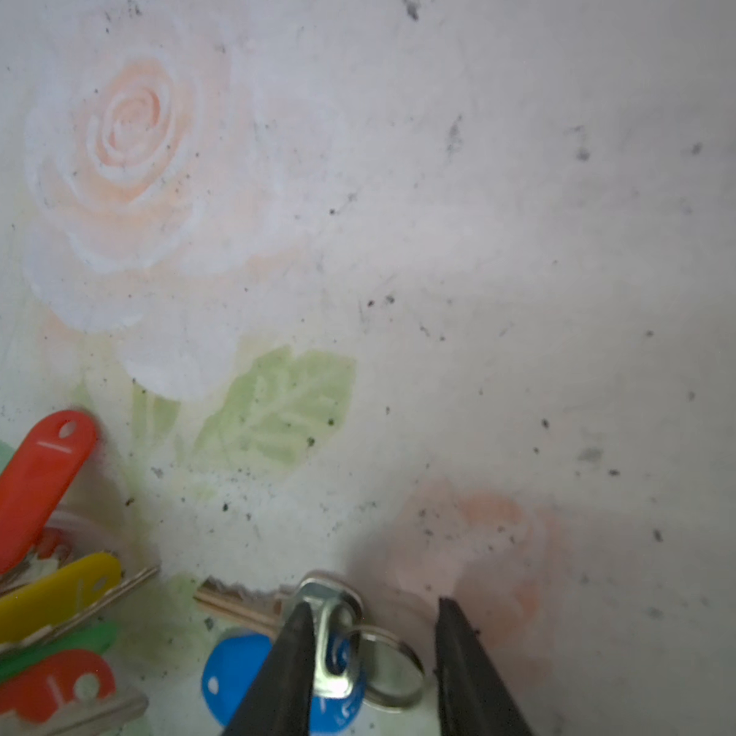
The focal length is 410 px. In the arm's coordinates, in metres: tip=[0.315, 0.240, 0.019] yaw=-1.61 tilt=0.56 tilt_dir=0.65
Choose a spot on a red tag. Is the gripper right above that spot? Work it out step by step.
Red tag: pixel (3, 530)
Going straight down, the gripper lands at: (382, 605)
Offset right in the picture ≈ -0.107 m
Offset up in the picture ≈ 0.012 m
Picture right, in the arm's axes = (cos(yaw), sin(yaw)) = (cos(-1.61), sin(-1.61)) = (-0.039, -0.999)
Picture up, in the arm's axes = (-sin(yaw), cos(yaw)) = (0.999, -0.039)
Move = offset right × picture right + offset up × picture up = -0.107 × (-0.039, -0.999) + 0.012 × (0.999, -0.039) = (0.016, 0.106) m
New position = tip + move = (0.315, 0.240) + (0.016, 0.106) = (0.331, 0.346) m
Distance to move = √(0.016² + 0.106²) = 0.107 m
Lined up (within 0.02 m)? 0.107 ≥ 0.02, so no
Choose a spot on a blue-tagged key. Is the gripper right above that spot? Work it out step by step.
Blue-tagged key: pixel (236, 657)
Going straight down, the gripper lands at: (382, 605)
Offset right in the picture ≈ -0.041 m
Offset up in the picture ≈ -0.020 m
Picture right, in the arm's axes = (cos(yaw), sin(yaw)) = (cos(-1.61), sin(-1.61)) = (-0.039, -0.999)
Picture up, in the arm's axes = (-sin(yaw), cos(yaw)) = (0.999, -0.039)
Move = offset right × picture right + offset up × picture up = -0.041 × (-0.039, -0.999) + (-0.020) × (0.999, -0.039) = (-0.018, 0.042) m
New position = tip + move = (0.315, 0.240) + (-0.018, 0.042) = (0.297, 0.282) m
Distance to move = √((-0.018)² + 0.042²) = 0.046 m
Lined up (within 0.02 m)? 0.046 ≥ 0.02, so no
